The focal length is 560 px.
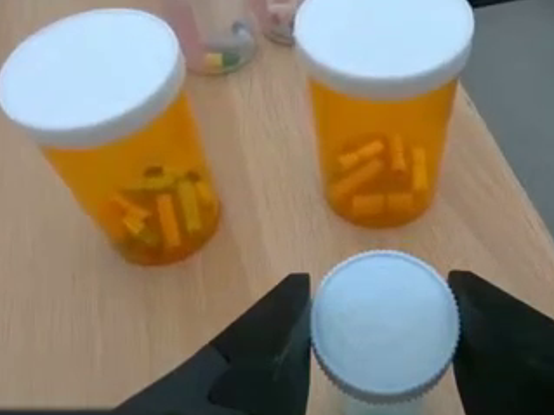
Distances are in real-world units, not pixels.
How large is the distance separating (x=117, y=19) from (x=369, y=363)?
10.7 cm

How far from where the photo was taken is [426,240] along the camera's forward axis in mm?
175

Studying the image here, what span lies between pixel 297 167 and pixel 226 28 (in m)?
0.063

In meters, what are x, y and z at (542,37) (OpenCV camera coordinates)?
(0.817, -0.524, 1.653)

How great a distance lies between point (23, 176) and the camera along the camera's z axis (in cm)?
21.1

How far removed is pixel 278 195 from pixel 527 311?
118 mm

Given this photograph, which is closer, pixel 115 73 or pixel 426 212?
pixel 115 73

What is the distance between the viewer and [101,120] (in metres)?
0.127

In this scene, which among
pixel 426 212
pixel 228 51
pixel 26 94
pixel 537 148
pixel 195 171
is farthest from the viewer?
pixel 537 148

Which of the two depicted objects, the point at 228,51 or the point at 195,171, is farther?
the point at 228,51

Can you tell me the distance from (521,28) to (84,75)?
1.835m

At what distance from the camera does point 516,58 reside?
161.5cm

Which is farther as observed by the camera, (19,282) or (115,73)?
(19,282)

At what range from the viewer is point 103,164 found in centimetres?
13.9

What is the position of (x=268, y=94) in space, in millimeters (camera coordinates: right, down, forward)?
(-3, -45, 222)

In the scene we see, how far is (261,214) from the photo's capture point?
189mm

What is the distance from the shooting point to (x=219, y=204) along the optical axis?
193 mm

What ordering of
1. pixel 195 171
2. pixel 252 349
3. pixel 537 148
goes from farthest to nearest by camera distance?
1. pixel 537 148
2. pixel 195 171
3. pixel 252 349

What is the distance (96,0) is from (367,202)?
17.9 centimetres

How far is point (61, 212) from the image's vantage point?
0.650 ft

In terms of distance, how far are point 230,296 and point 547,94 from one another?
1580mm

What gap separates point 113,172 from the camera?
0.143 m

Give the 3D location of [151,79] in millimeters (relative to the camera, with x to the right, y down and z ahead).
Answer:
(-29, -30, 132)
